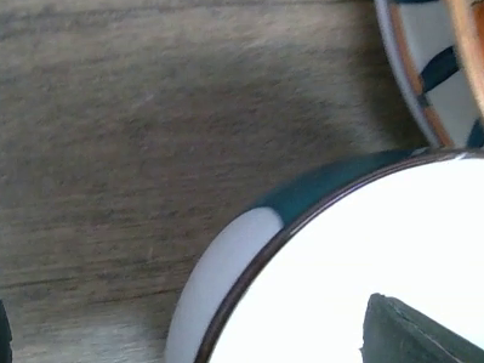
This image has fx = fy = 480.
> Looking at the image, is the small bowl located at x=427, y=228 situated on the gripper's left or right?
right
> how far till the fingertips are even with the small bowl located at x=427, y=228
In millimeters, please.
18
